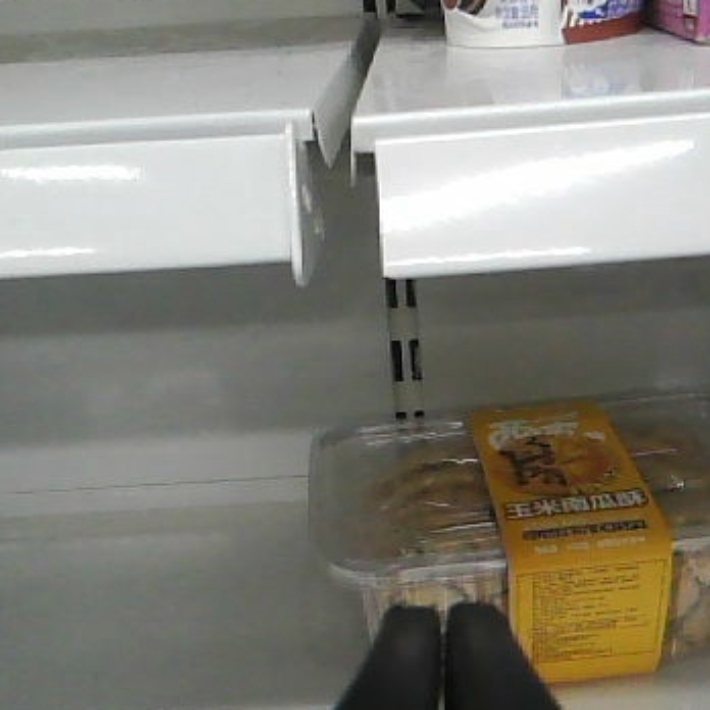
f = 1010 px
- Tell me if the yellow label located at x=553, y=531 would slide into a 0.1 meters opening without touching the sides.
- Yep
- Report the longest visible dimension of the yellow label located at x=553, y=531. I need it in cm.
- 14.9 centimeters
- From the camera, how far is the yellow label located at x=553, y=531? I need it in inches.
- 17.4 inches
